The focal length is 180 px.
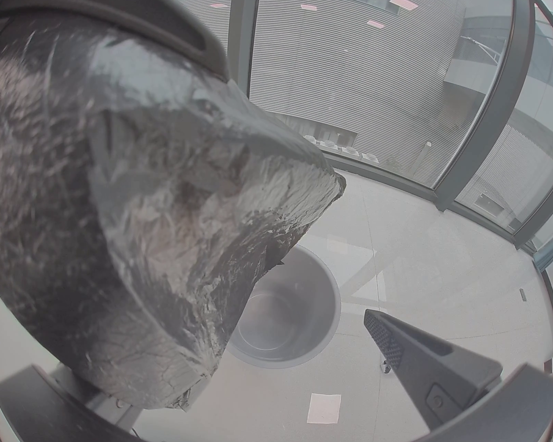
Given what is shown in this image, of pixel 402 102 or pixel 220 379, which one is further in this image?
pixel 402 102

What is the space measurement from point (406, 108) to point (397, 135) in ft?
0.55

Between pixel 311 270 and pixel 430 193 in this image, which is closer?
pixel 311 270

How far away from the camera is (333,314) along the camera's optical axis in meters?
0.27

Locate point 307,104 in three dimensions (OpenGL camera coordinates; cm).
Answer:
(16.9, 64.2, -87.2)

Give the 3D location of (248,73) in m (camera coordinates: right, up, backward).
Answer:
(-0.147, 0.782, -0.772)

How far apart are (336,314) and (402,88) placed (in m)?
1.15

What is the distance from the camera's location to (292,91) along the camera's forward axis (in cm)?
84.2

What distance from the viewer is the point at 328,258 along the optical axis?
571 mm

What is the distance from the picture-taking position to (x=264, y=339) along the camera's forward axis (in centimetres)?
40.1

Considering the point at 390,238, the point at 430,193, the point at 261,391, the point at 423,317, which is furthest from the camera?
the point at 430,193

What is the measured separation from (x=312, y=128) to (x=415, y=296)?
952 millimetres

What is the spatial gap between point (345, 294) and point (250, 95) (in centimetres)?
106.9

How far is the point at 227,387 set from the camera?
1.025ft

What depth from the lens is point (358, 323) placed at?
437mm

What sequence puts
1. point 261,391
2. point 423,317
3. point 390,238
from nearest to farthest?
point 261,391 < point 423,317 < point 390,238

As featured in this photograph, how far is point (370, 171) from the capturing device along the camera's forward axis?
0.92 m

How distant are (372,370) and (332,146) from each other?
104.1 centimetres

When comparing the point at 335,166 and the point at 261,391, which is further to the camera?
the point at 335,166

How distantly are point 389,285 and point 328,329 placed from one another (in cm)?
41.0

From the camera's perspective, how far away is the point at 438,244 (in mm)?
696

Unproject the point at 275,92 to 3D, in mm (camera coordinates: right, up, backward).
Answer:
(-8, 712, -856)

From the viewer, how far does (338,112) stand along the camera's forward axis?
86.7 cm
